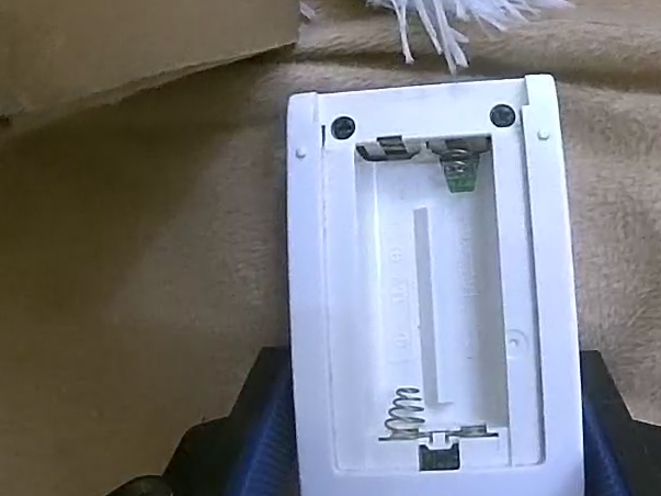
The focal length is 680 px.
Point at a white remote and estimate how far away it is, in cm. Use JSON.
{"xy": [433, 286], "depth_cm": 10.5}
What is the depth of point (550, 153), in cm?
10.4
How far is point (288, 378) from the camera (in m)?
0.104
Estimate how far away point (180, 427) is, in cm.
11.3
